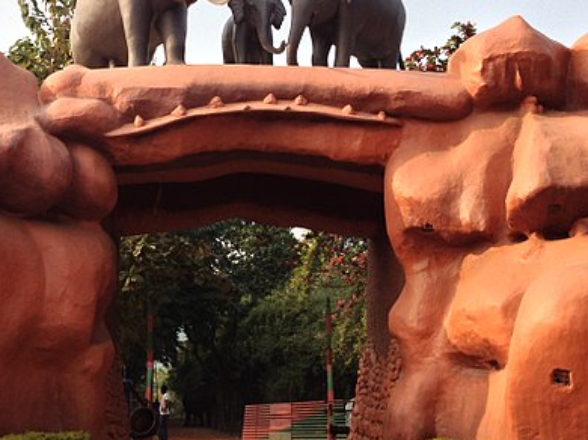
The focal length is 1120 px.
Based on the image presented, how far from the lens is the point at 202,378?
37817mm

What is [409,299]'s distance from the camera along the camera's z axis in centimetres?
1495

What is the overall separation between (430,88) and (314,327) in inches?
769

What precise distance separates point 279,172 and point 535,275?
464cm

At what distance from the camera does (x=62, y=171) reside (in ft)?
46.7

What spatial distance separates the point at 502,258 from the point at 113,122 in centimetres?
536

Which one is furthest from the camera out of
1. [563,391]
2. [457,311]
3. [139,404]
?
[139,404]

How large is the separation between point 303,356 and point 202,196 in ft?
54.4

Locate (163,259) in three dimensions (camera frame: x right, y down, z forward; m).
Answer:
(-2.70, 0.82, 23.10)

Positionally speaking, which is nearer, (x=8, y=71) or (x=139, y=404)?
(x=8, y=71)

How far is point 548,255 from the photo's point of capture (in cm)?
1338

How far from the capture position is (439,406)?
571 inches

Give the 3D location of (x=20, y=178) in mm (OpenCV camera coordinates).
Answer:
(-3408, -517, 13863)

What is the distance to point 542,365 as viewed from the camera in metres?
11.7

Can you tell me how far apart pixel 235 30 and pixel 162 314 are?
1617 centimetres

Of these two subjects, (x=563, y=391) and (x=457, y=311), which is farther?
(x=457, y=311)

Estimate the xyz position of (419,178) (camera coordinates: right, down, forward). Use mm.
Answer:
(1649, -545, 14617)

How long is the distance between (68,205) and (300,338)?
19585 mm

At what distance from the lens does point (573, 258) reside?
42.6 feet

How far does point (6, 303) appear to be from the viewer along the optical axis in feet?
44.1

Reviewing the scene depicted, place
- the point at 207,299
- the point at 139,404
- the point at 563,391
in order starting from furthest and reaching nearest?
the point at 207,299
the point at 139,404
the point at 563,391

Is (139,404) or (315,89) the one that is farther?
(139,404)

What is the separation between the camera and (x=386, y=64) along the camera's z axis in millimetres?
19000
